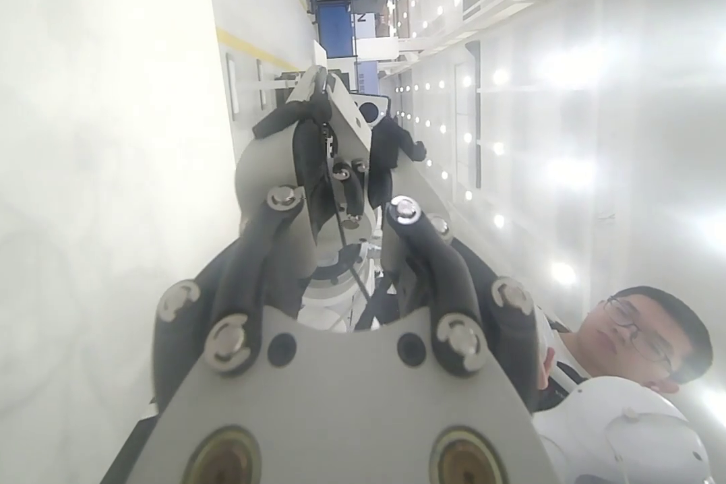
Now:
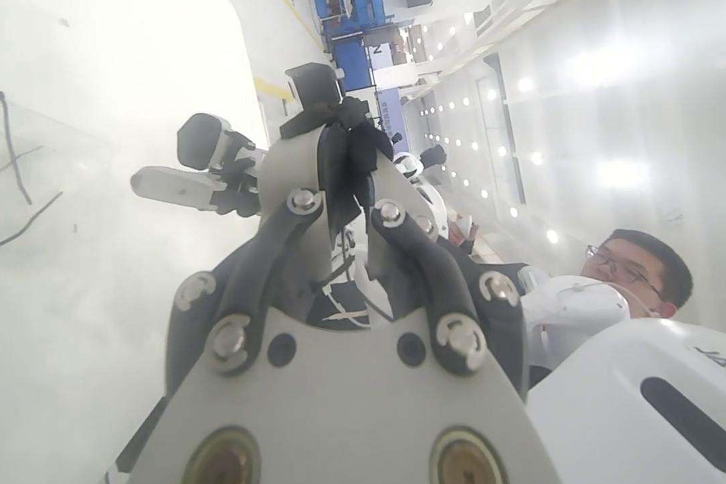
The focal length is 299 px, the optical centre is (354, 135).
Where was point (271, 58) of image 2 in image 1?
[248, 12]
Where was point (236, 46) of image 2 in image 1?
out of view
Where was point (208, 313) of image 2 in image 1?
on the gripper
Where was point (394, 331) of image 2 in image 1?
on the gripper
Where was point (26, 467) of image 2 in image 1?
out of view
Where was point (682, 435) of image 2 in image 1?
out of view
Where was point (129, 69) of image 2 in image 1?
out of view
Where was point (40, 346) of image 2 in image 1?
out of view
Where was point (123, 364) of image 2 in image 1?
out of view
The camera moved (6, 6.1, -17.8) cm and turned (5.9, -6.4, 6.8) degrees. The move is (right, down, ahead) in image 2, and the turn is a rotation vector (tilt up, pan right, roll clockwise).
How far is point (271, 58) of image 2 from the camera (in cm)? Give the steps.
Same point in image 1: (248, 12)
Lens distortion: small
Corrected for the turn = (248, 12) rotated by (-5.9, 6.4, -6.8) degrees = (276, 61)
Shift in x = 276 − 271 = 5 px, too small to triangulate
Estimated depth ≈ 315.2 cm
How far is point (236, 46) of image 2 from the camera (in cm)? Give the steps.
Same point in image 1: out of view, so can't triangulate
Estimated depth ≈ 72.8 cm
